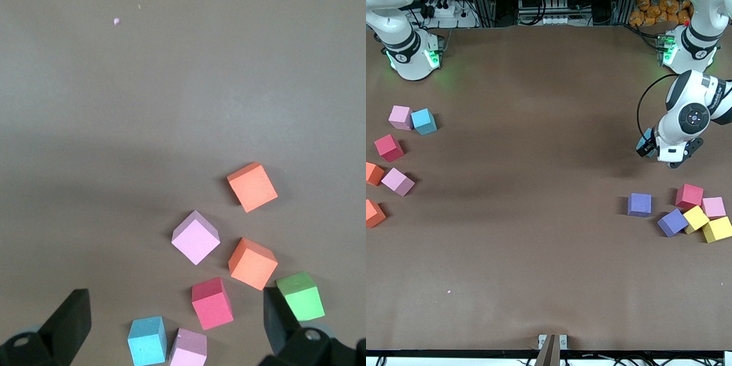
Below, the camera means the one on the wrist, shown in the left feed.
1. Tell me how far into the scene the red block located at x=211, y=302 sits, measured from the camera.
Roughly 52.5 cm.
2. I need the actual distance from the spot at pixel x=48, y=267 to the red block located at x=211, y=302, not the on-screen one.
That's roughly 33.2 cm.
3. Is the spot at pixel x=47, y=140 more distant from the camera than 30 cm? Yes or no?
yes
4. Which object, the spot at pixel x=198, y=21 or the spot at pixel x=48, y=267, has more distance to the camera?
The spot at pixel x=48, y=267, it's more distant.
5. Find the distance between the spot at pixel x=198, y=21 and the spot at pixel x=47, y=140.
It comes to 34.6 cm.
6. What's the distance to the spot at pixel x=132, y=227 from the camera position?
About 57.4 cm from the camera.
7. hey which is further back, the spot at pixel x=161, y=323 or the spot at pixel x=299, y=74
The spot at pixel x=161, y=323 sits farther back.
